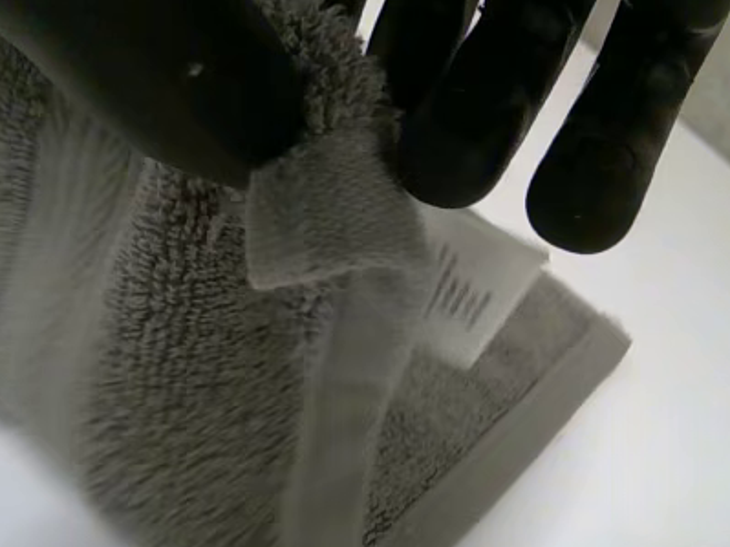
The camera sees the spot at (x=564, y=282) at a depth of 42.6 cm.
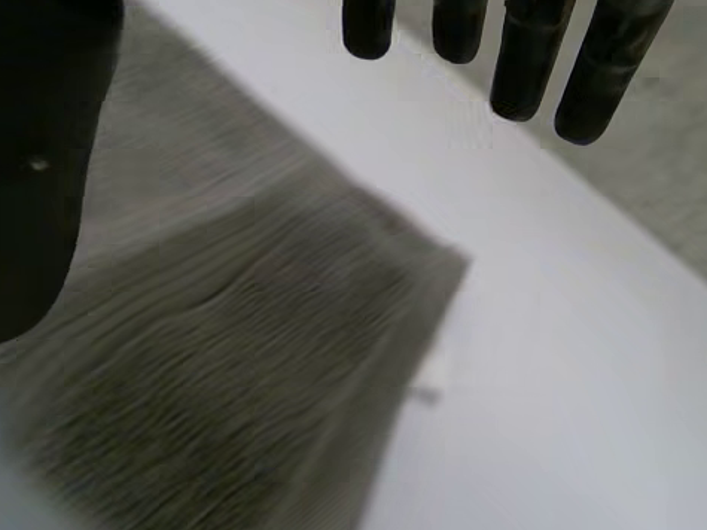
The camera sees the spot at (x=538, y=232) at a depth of 46.4 cm.
